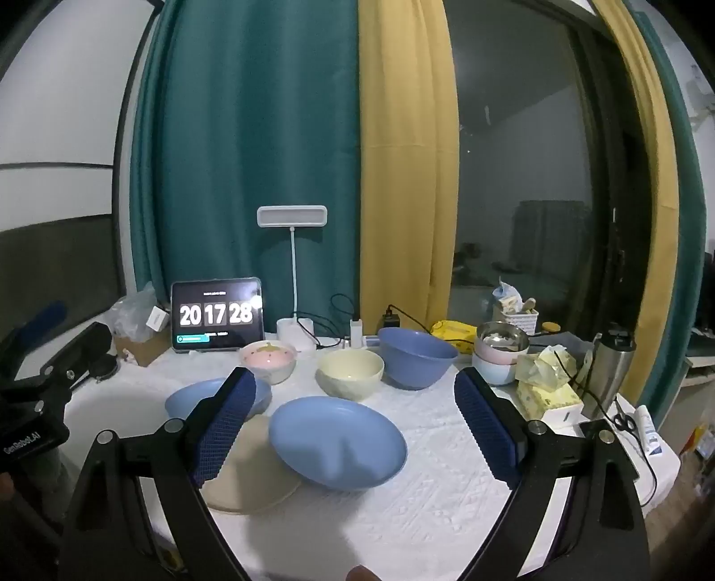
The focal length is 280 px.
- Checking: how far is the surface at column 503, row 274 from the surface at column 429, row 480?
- 83.7 cm
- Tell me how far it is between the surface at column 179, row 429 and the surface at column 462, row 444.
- 41.0 cm
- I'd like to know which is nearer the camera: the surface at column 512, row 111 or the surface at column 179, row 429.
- the surface at column 179, row 429
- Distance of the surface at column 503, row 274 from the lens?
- 91.9 cm
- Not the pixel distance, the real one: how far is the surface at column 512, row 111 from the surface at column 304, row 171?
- 80.2 cm
